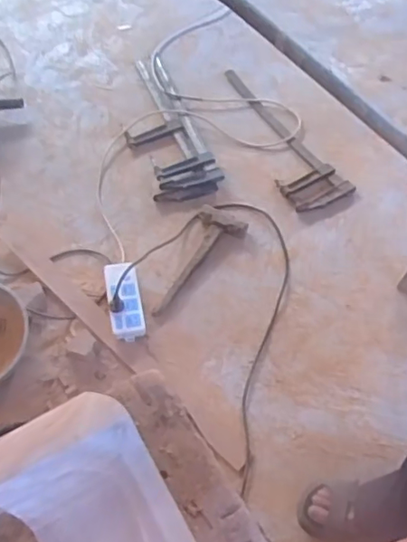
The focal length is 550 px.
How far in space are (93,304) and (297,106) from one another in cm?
85.0

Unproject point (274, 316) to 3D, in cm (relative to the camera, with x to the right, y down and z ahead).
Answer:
(17.0, 10.9, 131.9)

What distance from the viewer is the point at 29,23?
1.834 m

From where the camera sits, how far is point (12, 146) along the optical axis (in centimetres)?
161.8

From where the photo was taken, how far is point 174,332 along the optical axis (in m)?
1.275

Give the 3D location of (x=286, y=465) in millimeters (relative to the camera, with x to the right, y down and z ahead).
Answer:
(170, 401, 1123)

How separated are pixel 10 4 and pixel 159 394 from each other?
1826mm

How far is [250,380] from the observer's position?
4.012 feet

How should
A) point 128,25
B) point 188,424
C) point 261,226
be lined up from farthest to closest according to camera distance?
point 128,25, point 261,226, point 188,424

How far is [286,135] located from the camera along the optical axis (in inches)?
63.05

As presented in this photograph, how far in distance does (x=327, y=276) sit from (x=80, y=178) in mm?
708

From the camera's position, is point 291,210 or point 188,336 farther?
point 291,210

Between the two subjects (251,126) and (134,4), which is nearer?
(251,126)

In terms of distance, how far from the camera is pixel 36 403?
1.167 metres

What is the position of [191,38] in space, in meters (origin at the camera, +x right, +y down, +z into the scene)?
(-0.041, -0.767, 1.835)

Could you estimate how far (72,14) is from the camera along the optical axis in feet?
6.072

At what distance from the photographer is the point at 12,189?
1.463m

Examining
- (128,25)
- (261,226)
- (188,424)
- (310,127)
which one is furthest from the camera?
(128,25)

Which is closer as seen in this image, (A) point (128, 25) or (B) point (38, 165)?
(B) point (38, 165)

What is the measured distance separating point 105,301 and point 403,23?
54.28 inches

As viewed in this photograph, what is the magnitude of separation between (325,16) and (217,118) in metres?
0.583

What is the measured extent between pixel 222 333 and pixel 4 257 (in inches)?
23.24

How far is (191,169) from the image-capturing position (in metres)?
1.508
